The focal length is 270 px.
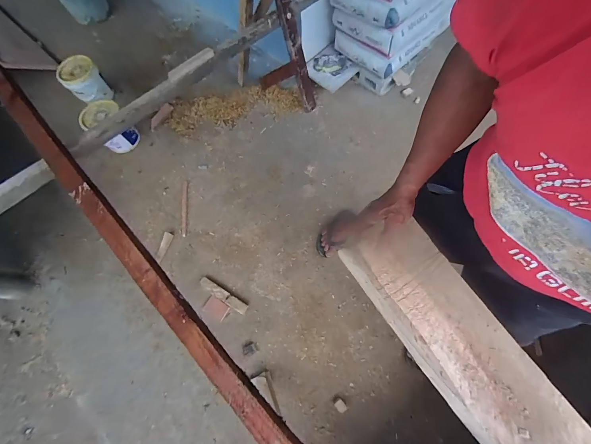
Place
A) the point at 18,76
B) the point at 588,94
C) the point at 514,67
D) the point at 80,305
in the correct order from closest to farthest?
1. the point at 588,94
2. the point at 514,67
3. the point at 80,305
4. the point at 18,76

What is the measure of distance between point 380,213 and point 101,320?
1315 mm

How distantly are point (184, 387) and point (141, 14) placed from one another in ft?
7.81

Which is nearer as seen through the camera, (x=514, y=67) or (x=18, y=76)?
(x=514, y=67)

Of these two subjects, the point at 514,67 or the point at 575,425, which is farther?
the point at 575,425

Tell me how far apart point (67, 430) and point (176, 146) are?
1.32 m

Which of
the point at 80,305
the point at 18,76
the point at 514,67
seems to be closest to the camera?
the point at 514,67

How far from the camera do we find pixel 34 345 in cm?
117.8

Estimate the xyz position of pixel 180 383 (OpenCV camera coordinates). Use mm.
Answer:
(-459, 643, 1079)

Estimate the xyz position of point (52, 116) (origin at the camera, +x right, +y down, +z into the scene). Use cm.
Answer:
(-141.7, -61.3, 157.7)

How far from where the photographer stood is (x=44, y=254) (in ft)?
4.25

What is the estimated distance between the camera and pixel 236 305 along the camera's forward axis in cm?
114.0

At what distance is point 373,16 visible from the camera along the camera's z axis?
1168 mm

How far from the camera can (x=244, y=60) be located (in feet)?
4.69

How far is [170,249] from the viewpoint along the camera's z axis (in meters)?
1.27

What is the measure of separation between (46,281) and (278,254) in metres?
1.07

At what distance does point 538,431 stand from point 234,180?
130.5cm

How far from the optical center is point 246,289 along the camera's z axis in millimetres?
1182

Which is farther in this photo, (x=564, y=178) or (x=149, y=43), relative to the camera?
(x=149, y=43)

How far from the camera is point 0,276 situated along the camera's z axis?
1.13m

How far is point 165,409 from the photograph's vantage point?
1.01m

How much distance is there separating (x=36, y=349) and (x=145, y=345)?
1.626 ft

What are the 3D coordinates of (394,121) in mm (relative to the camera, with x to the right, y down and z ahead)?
(542, -549, 1473)
